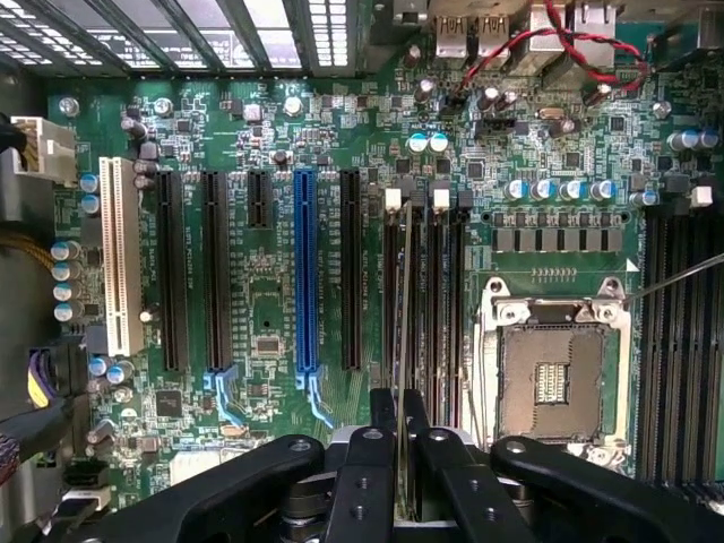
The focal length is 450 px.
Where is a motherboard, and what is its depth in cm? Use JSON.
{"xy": [285, 248], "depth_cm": 20.7}
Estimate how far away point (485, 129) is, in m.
0.197
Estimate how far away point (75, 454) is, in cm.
20.3
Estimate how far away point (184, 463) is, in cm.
20.5
